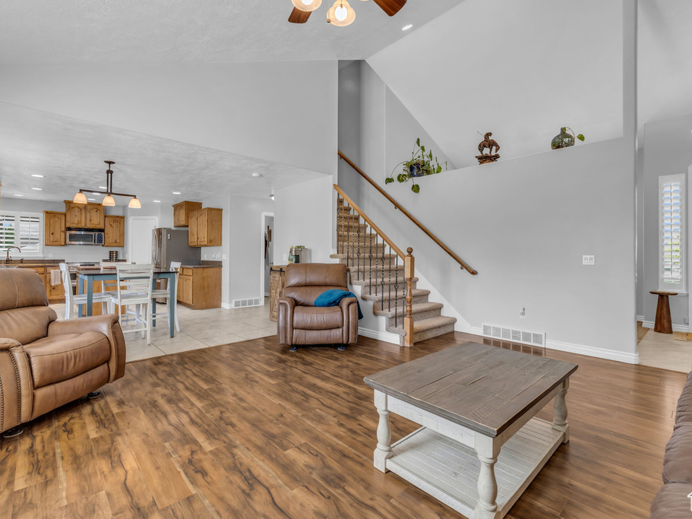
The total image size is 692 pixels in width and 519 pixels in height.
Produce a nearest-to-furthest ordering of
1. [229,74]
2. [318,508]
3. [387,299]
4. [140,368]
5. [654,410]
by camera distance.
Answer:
[318,508] → [654,410] → [140,368] → [229,74] → [387,299]

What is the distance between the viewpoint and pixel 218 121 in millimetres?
4066

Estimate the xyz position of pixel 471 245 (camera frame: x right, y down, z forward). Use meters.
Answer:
(1.79, -0.20, 5.00)

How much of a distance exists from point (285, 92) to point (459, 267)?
11.6 feet

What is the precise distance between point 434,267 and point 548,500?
3973 millimetres

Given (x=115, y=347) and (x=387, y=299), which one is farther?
(x=387, y=299)

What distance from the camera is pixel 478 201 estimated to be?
16.0 feet

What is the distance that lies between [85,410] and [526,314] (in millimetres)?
4737

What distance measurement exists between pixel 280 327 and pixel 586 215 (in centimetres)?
379

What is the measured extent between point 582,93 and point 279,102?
12.7 ft

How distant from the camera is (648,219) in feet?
17.7

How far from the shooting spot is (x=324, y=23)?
146 inches

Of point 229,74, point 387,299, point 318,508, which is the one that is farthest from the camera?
point 387,299

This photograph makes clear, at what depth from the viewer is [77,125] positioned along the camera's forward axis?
3270mm

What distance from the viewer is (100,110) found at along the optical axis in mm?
3251

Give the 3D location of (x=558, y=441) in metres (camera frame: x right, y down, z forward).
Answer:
(1.25, 1.07, 2.08)

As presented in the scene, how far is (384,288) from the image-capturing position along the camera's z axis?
205 inches

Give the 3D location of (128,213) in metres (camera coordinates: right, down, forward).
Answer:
(-5.74, -1.22, 8.79)

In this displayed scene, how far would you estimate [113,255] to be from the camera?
7926mm

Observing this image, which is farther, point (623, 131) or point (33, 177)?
point (33, 177)

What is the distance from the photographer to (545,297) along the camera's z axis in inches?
172

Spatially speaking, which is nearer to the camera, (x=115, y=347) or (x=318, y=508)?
(x=318, y=508)

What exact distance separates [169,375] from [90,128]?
2.59 metres
